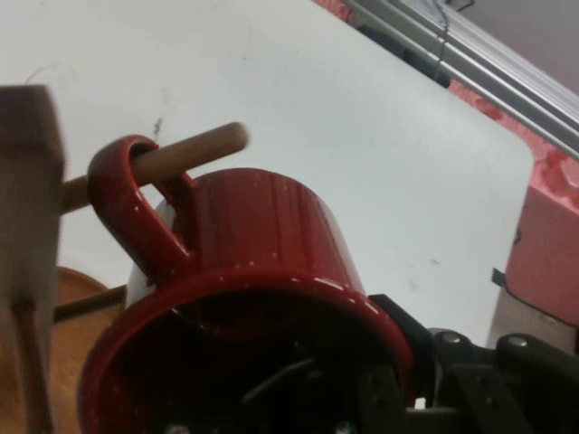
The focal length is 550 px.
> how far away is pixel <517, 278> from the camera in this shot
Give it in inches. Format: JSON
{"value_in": 48.0}
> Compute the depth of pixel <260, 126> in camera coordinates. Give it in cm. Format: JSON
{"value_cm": 54.2}
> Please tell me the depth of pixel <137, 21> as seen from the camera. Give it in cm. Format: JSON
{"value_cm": 54.6}
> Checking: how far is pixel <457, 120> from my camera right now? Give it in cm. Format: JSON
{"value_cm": 64.2}
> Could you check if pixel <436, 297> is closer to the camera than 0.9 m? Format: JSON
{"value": true}
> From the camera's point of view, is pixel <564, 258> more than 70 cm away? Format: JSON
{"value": true}
